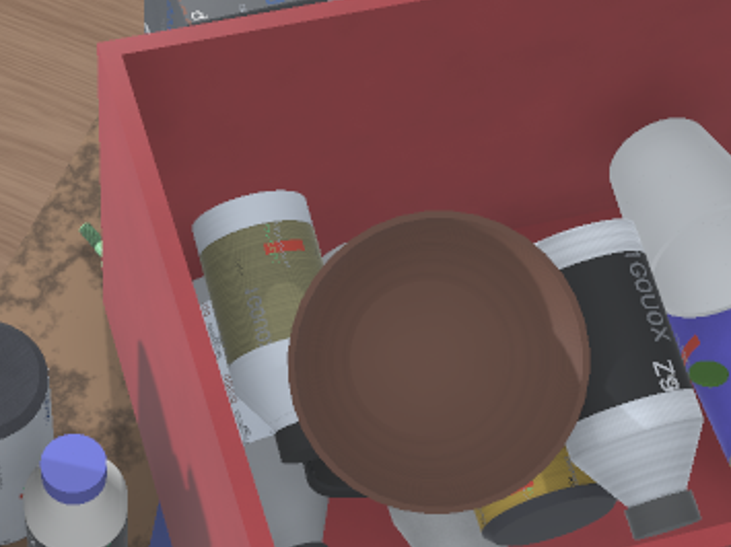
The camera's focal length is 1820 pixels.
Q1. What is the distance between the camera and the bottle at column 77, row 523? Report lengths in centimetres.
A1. 82.8 cm

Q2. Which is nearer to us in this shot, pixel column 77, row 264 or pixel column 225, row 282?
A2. pixel column 225, row 282

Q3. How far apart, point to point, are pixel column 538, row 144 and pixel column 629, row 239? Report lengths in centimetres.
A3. 19.3 cm

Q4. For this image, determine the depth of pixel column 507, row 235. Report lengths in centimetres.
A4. 77.2 cm

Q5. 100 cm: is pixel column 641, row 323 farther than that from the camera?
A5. no

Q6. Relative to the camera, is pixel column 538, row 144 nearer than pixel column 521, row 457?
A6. no

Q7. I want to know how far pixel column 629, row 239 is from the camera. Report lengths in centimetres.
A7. 80.2 cm

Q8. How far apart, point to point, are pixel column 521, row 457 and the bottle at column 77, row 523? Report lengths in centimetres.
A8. 20.7 cm

